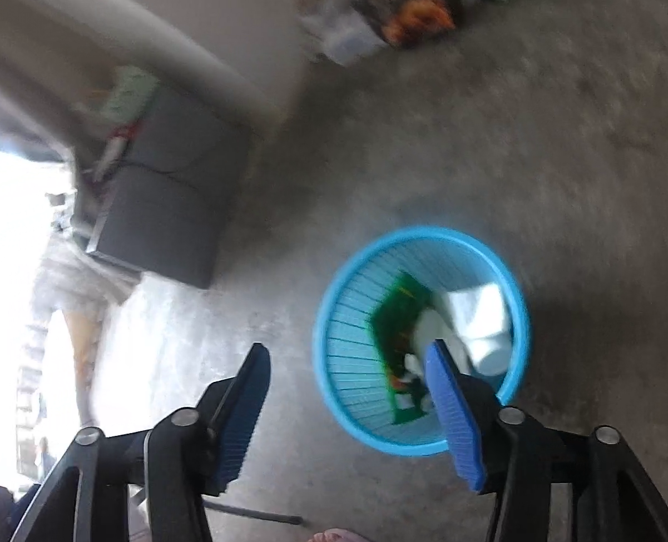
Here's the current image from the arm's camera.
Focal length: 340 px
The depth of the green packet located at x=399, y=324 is 0.46 m.
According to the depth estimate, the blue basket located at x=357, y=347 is 0.44 m from the camera.
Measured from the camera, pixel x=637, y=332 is 0.35 m away.
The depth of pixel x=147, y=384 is 1.17 m.
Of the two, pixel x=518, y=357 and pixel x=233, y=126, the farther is pixel x=233, y=126.
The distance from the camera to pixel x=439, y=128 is 0.68 m.
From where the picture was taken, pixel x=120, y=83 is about 0.78 m away.
